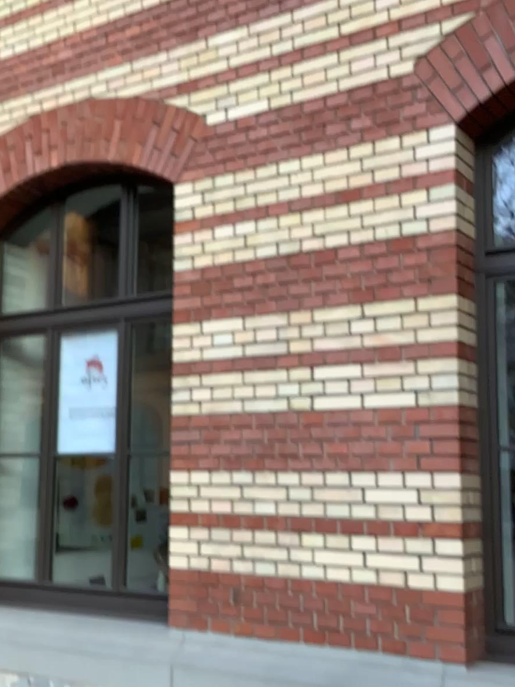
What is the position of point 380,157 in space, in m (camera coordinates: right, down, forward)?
(0.57, -0.86, 4.41)

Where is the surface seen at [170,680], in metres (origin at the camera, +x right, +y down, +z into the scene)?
(-0.43, 1.65, 4.54)

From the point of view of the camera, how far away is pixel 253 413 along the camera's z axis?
15.2 feet

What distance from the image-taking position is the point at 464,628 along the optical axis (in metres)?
3.99

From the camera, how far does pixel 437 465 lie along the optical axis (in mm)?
4099

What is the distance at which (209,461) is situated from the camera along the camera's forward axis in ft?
15.5

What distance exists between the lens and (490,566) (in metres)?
4.11

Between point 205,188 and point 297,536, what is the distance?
73.5 inches

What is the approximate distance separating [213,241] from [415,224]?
3.68 ft

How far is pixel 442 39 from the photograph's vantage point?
4.33 m

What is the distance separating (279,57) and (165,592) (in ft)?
9.19

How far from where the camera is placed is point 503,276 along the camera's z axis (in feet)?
15.6

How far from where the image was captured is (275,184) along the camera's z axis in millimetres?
4717

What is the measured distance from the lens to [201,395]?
15.8 feet

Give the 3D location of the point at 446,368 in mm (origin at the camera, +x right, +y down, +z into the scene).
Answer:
(821, 112, 4125)

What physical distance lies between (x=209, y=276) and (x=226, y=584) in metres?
1.56
